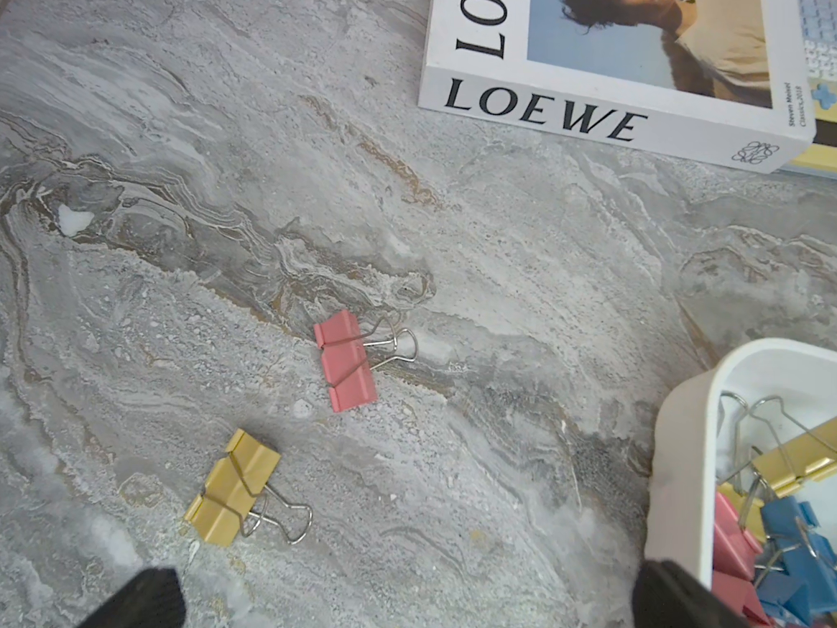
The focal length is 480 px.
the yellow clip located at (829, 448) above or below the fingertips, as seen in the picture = above
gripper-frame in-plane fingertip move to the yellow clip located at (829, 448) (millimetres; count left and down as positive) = (-225, 91)
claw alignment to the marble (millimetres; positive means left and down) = (141, -18)
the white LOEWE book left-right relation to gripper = right
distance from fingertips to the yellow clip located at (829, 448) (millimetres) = 278
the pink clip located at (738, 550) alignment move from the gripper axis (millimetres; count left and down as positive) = (-173, 132)
